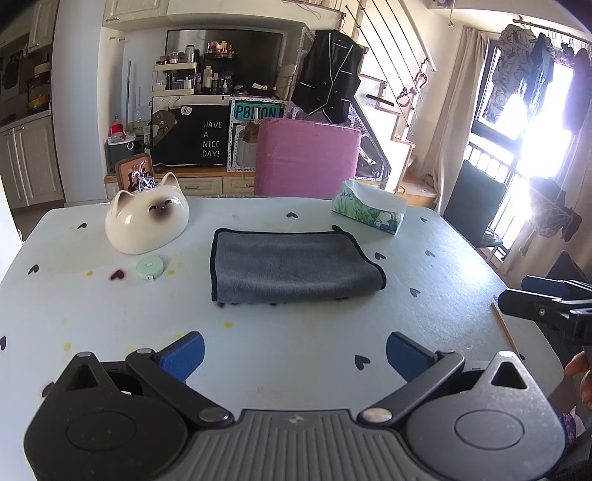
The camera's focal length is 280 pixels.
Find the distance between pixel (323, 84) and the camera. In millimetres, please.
about 1580 millimetres

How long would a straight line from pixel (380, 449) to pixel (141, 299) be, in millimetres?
about 415 millimetres

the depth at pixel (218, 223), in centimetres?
about 56 centimetres

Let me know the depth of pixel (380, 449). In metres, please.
about 0.05 metres

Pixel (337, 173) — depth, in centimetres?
about 192 centimetres

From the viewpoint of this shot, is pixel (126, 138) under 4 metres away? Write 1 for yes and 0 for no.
1

